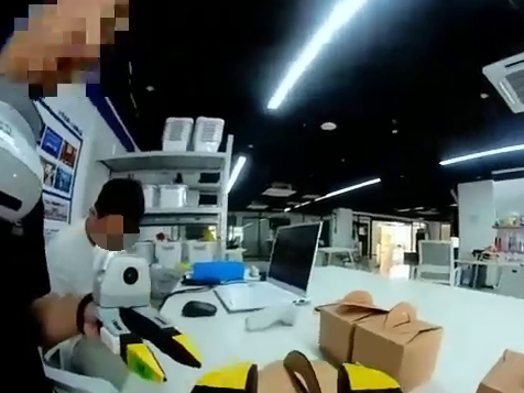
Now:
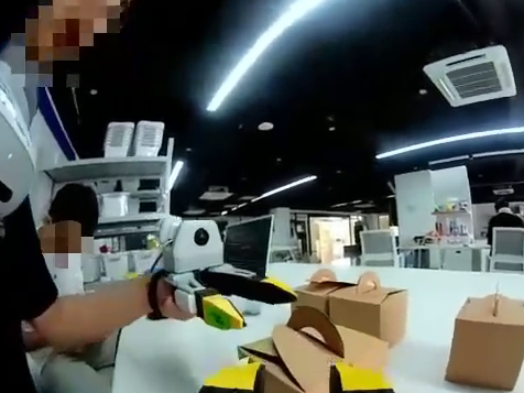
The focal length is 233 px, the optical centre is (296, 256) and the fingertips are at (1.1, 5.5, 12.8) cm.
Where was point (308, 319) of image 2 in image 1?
[299, 366]
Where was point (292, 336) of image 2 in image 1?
[281, 382]
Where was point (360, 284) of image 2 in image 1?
[392, 316]
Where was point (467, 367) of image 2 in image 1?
out of view
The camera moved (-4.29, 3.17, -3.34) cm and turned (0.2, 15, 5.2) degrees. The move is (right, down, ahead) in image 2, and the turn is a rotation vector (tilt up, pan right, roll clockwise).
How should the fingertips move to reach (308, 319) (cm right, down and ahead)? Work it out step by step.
In image 1: (299, 366)
Lens distortion: small
Without the rotation = (299, 366) rotated by (-0.2, -15, -5.2) degrees = (247, 372)
Shift in x = 247 - 308 = -61 px
Pixels from centre = 247 - 296 = -49 px
Depth = (focal length × move right - pixels from centre × move ahead) / shift = (233 × (-4.29) - (-49) × (-3.34)) / (-61) = (-999.57 - 163.66) / (-61) = -1163.23 / (-61) = 19.1 cm
Right of the camera ≈ 1.0 cm
Down from the camera ≈ 5.3 cm
Offset = (right, down, depth) - fingertips = (1.0, 5.3, 19.1) - (1.1, 5.5, 12.8) = (-0.1, -0.2, 6.3) cm
Between the fingers? no
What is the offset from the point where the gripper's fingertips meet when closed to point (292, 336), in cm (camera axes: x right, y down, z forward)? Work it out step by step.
In image 1: (281, 382)
Lens distortion: significant, but it mostly cancels in the depth
Without the rotation = (281, 382) rotated by (-0.2, -15, -5.2) degrees = (230, 393)
Shift in x = 230 - 292 = -62 px
Pixels from centre = 230 - 296 = -66 px
Depth = (focal length × move right - pixels from centre × move ahead) / shift = (233 × (-4.29) - (-66) × (-3.34)) / (-62) = (-999.57 - 220.44) / (-62) = -1220.01 / (-62) = 19.7 cm
Right of the camera ≈ -0.4 cm
Down from the camera ≈ 7.0 cm
Offset = (right, down, depth) - fingertips = (-0.4, 7.0, 19.7) - (1.1, 5.5, 12.8) = (-1.5, 1.5, 6.9) cm
Between the fingers? no
